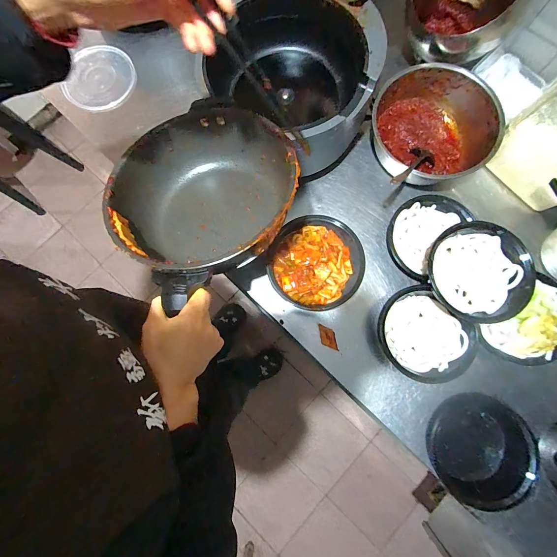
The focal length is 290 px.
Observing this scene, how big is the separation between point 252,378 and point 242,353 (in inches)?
4.81

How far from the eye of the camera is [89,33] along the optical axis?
704 mm

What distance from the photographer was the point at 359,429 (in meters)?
1.35

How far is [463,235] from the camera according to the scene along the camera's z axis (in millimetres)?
515

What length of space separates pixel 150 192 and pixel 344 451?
139.0cm

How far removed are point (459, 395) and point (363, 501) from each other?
110.2 cm

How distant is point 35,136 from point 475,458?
7.617ft

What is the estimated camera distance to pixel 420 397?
555 mm

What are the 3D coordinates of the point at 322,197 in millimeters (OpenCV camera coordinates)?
(97, -179, 629)

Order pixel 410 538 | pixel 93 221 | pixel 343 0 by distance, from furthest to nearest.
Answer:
pixel 93 221 → pixel 410 538 → pixel 343 0

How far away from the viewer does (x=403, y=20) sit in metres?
0.68

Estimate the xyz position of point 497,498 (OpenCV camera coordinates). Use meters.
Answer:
(0.365, 0.366, 0.476)

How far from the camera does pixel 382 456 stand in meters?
1.31

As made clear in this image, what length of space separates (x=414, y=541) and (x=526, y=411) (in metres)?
1.14

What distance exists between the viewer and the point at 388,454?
1306 mm

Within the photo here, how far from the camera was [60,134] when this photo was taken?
1628mm

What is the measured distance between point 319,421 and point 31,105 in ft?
7.30

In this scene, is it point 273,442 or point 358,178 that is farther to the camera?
point 273,442

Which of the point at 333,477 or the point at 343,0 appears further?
the point at 333,477

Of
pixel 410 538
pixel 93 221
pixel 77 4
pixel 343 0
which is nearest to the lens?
pixel 77 4

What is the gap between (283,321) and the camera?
23.05 inches

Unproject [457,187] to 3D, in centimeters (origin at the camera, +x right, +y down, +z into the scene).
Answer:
(39.7, -20.2, 63.3)

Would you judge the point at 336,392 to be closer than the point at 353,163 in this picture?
No
